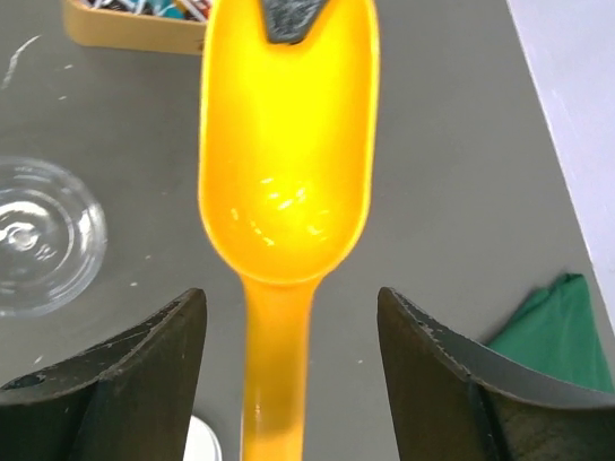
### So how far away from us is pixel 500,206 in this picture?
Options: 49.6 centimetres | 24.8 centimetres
49.6 centimetres

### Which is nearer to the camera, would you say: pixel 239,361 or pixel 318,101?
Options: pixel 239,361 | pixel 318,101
pixel 318,101

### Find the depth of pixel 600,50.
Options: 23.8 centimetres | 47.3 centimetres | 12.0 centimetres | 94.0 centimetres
47.3 centimetres

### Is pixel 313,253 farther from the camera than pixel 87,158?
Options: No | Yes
No

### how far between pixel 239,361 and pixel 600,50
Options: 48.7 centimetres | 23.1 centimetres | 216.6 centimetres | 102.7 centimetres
48.7 centimetres

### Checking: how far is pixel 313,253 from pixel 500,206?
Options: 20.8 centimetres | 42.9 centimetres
42.9 centimetres

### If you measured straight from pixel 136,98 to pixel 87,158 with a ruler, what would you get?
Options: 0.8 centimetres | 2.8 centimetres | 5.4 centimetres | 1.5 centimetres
5.4 centimetres

